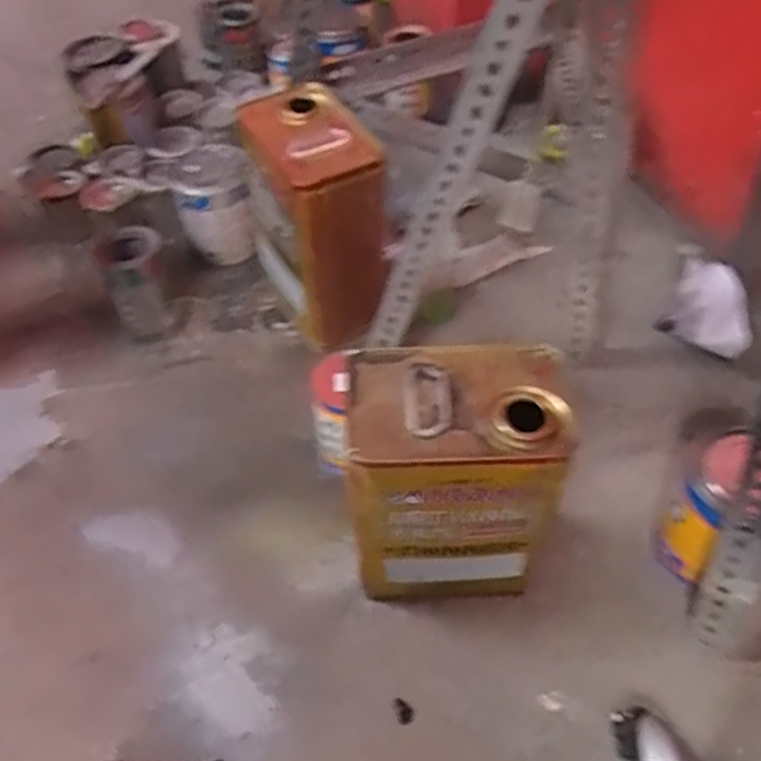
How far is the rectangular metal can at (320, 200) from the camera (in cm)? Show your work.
Edges: (302, 83), (343, 346)
Real span: about 31.2 cm
Span in pixels = sqrt((343 - 302)^2 + (346 - 83)^2) = 266 px
Focal length: about 730 px
Depth = focal length * real span / span in pixels = 730 * 31.2 / 266 = 85.6 cm
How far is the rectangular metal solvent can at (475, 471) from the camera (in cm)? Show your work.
Edges: (460, 345), (460, 595)
Real span: about 21.8 cm
Span in pixels = 595 - 345 = 250 px
Depth = focal length * real span / span in pixels = 730 * 21.8 / 250 = 63.7 cm
